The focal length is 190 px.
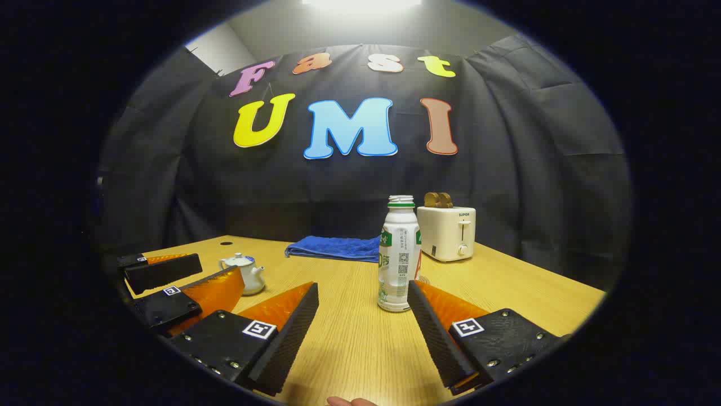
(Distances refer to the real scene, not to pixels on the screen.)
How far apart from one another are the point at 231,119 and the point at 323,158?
23.11 inches

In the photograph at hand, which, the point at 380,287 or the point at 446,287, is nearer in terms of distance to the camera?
the point at 380,287

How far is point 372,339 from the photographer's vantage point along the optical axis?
0.177m

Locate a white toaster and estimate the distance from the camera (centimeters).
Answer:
(447, 231), 43.4 centimeters

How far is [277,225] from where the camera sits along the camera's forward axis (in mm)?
682

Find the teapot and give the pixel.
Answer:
[243,272]

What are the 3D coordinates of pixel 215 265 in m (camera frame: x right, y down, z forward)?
(-0.406, 0.184, 0.349)

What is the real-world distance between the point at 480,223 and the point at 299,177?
780mm

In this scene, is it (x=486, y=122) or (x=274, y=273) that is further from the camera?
(x=486, y=122)

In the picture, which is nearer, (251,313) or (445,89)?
(251,313)

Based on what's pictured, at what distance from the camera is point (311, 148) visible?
0.637 metres

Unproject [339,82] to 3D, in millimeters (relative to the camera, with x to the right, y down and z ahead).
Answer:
(-101, -658, 641)

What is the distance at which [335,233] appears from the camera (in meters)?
0.681

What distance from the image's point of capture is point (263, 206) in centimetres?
67.0

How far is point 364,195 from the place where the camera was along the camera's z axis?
0.659 meters

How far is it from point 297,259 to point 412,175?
0.524m

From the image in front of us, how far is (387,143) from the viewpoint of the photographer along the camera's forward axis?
64.1cm

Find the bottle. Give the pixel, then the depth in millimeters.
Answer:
(399, 265), 239 millimeters

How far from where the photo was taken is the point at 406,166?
0.652 m

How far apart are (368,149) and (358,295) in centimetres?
55.2
